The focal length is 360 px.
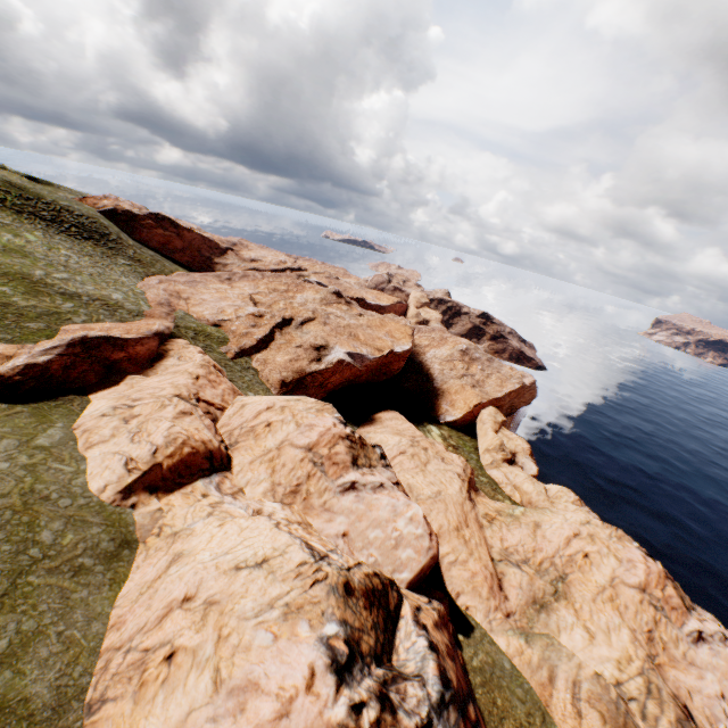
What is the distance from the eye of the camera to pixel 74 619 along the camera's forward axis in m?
13.0

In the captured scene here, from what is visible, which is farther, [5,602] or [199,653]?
[5,602]

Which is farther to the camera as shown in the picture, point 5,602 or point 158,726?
point 5,602

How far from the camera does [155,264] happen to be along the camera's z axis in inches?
2221

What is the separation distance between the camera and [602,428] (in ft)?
234

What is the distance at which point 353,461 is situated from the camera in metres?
24.7

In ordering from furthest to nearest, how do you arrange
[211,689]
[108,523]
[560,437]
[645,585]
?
[560,437] > [645,585] > [108,523] > [211,689]

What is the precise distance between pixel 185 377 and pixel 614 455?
67780 mm

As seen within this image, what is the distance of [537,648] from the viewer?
68.5 feet

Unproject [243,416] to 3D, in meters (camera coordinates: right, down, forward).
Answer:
(-8.91, 3.93, 27.03)

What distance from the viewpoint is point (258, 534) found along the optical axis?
15.0 metres

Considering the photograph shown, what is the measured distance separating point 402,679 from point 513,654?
45.2ft

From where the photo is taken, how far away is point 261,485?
73.3 ft

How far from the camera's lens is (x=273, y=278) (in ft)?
227

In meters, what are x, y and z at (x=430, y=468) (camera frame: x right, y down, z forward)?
(6.20, 9.70, 33.91)

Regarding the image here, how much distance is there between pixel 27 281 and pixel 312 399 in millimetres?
28350

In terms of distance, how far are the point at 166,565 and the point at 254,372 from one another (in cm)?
2662

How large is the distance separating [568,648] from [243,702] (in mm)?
20014

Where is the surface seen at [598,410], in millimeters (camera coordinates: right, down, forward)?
(51544, 10109, 79875)

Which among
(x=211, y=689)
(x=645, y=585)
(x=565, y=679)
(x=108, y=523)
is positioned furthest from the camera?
(x=645, y=585)

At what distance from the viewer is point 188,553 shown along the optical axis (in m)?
14.8

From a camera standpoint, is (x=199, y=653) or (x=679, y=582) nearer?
(x=199, y=653)

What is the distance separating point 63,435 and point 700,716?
40.1 meters
